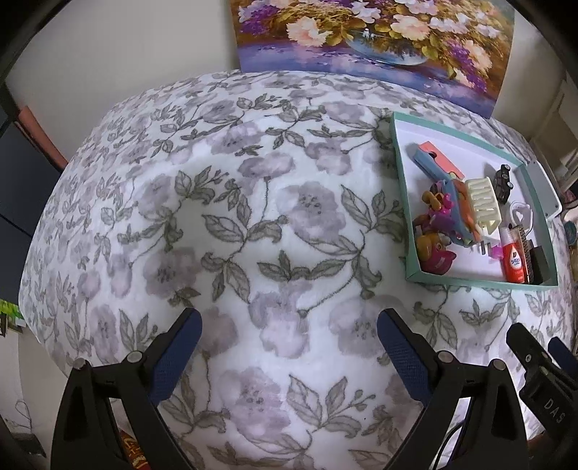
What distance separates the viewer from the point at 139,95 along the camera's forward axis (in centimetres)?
43.0

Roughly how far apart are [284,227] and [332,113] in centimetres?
20.1

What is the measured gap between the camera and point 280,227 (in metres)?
0.224

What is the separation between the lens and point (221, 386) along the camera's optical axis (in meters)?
0.169

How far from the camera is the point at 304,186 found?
241mm

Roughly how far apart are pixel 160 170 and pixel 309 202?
0.227 m

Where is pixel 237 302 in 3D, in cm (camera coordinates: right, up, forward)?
(-4.7, -5.0, 19.9)

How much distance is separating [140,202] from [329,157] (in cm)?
26.3

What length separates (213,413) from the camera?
0.517 ft

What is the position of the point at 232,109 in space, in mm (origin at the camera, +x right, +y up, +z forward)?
(-96, 238, 317)

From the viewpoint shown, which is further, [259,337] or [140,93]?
[140,93]

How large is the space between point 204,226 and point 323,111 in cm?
23.6

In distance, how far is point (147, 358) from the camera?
6.4cm

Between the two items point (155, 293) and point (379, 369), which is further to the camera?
point (155, 293)

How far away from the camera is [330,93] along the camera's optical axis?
0.314 meters

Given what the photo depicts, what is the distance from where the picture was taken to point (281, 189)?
242 mm

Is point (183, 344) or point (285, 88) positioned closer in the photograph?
point (183, 344)
